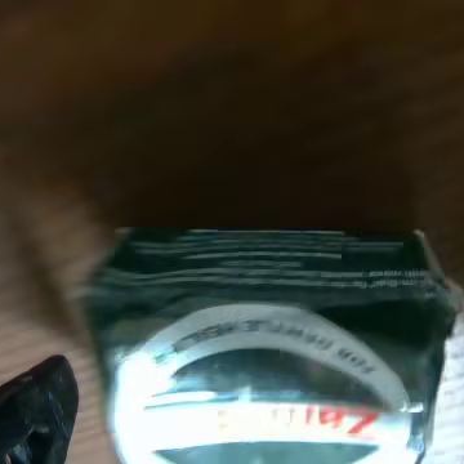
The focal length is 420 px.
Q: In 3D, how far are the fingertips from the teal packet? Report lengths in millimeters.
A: 30 mm
